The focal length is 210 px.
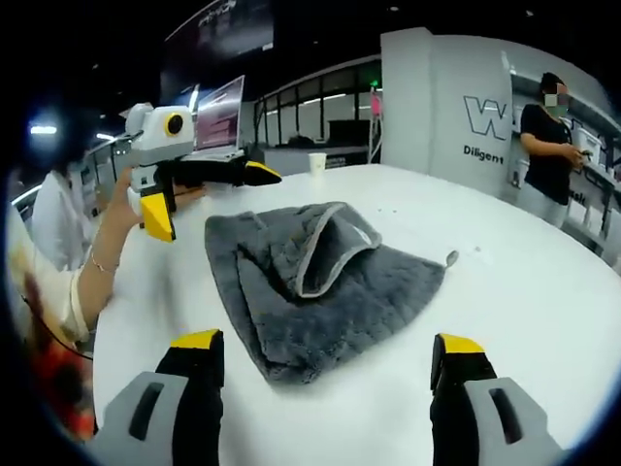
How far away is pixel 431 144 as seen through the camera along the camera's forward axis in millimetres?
2017

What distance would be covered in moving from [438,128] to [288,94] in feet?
13.697

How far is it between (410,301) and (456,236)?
0.770 ft

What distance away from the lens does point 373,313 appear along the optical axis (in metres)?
0.164

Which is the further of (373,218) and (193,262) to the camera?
(373,218)

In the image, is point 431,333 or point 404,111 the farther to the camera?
point 404,111

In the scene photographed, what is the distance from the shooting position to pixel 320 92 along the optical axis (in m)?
3.653

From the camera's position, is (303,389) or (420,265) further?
(420,265)

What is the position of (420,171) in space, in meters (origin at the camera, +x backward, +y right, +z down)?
(-2.231, 1.236, -0.872)

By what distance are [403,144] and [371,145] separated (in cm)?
44.4

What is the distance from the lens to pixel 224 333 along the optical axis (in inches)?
6.83

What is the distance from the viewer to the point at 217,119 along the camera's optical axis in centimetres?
53.3

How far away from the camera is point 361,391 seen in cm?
12.6

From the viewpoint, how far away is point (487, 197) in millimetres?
627

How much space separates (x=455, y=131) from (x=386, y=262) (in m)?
2.531

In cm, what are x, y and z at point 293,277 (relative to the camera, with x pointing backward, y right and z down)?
(-17.1, -2.3, 3.0)

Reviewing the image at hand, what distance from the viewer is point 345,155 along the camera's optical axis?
2455 mm

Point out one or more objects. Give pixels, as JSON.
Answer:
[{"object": "white table", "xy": [524, 291]}]
